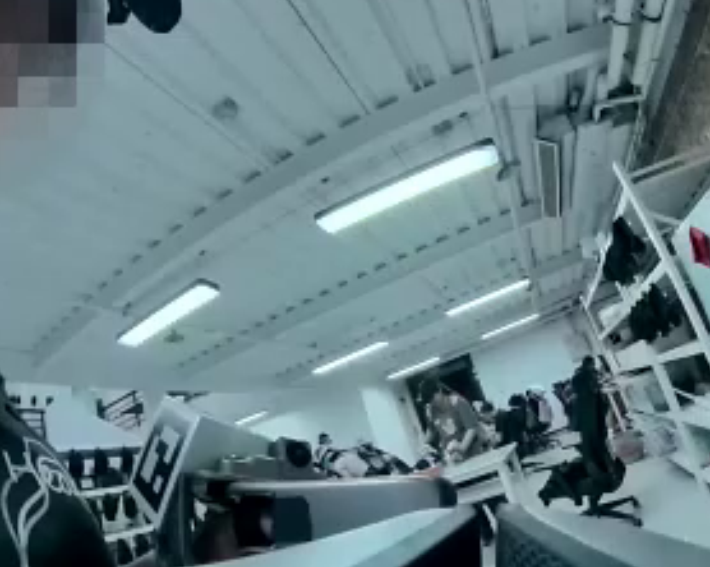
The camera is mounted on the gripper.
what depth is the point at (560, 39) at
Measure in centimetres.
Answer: 189.7 centimetres.
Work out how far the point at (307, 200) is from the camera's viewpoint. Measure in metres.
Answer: 2.916 metres.
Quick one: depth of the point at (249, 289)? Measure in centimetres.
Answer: 390.5 centimetres.
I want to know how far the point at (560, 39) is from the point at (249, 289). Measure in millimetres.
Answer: 3343 millimetres.
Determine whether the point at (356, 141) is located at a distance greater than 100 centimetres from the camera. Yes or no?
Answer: Yes.
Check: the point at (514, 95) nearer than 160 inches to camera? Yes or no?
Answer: Yes.
